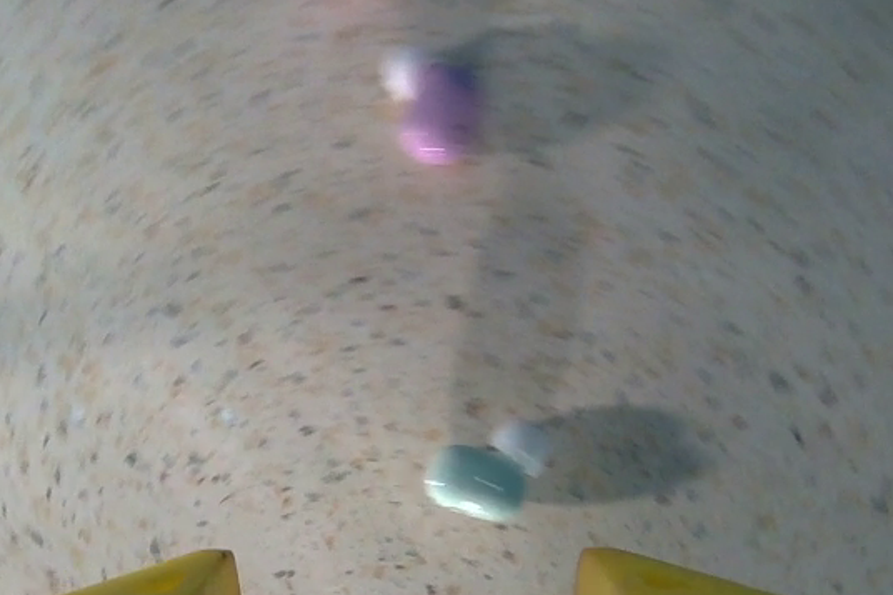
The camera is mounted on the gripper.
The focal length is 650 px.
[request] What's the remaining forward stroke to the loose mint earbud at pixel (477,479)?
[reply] Something like 0.04 m.
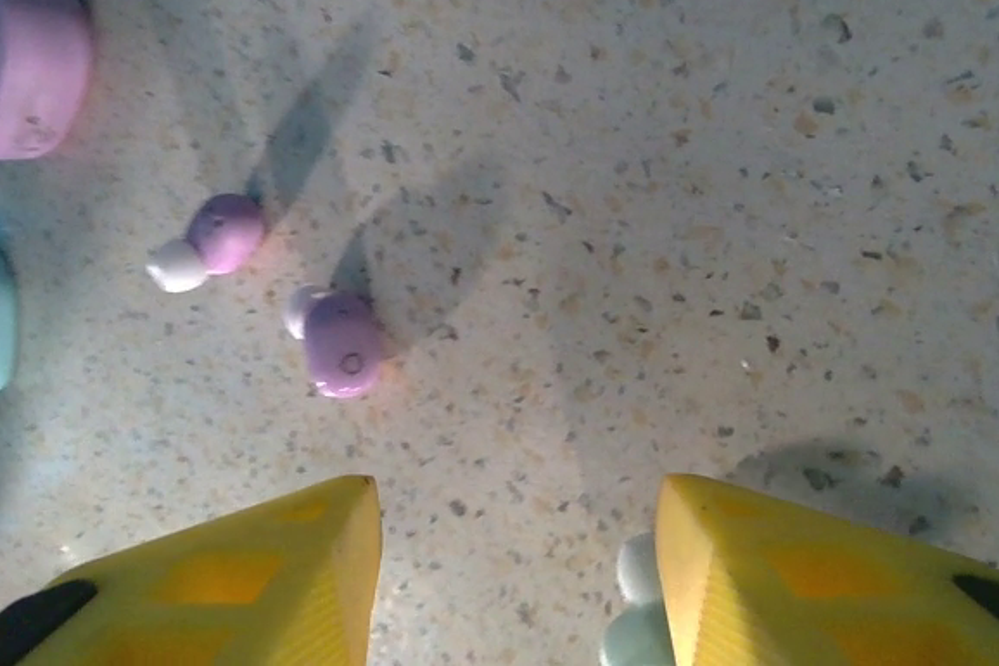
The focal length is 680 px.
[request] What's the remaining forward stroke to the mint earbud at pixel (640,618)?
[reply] Something like 0.01 m.
